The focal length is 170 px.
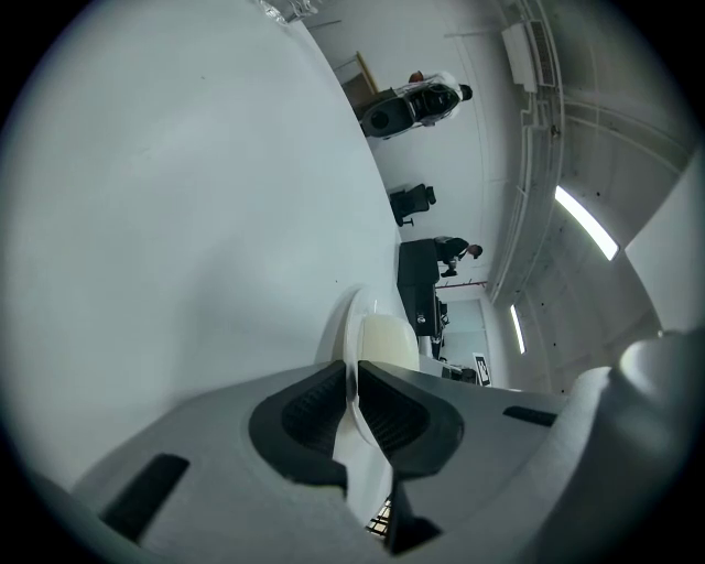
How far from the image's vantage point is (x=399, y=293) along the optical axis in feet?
1.021

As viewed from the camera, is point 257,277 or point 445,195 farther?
point 445,195

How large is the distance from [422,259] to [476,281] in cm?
515.6

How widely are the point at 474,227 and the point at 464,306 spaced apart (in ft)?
8.796

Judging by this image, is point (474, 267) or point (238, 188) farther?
point (474, 267)

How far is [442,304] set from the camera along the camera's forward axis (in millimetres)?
3896

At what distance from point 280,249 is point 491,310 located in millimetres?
5920

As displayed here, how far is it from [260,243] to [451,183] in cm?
349.9

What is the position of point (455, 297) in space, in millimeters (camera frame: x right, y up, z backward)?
(3283, -558, -4830)

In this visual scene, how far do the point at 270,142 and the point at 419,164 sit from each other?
3.237 metres

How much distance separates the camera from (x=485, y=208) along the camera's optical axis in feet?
8.731

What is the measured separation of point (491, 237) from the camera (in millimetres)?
3083

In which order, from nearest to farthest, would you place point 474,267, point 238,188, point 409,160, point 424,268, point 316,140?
point 238,188 → point 316,140 → point 424,268 → point 409,160 → point 474,267

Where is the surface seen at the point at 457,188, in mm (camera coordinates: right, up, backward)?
(1926, 1693, -2540)

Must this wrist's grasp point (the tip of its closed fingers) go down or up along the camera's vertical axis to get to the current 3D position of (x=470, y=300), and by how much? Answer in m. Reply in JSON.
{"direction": "down", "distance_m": 0.571}

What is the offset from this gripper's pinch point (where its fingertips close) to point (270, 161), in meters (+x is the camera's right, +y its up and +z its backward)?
(-0.048, 0.111, 0.044)

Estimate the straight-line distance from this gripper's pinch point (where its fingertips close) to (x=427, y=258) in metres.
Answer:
0.280

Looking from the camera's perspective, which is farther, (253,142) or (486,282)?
(486,282)

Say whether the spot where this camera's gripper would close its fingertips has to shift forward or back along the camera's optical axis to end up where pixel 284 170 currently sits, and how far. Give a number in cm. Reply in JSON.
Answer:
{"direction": "back", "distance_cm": 3.5}

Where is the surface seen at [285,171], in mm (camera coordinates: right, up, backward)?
(-36, 58, -76)

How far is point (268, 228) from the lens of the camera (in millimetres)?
65

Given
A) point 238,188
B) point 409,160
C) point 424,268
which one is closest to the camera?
point 238,188

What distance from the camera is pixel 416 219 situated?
10.617 ft

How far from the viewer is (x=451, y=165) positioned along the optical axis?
2267 mm

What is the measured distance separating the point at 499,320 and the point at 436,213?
12.157ft

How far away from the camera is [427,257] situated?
0.329m

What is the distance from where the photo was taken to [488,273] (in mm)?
3862
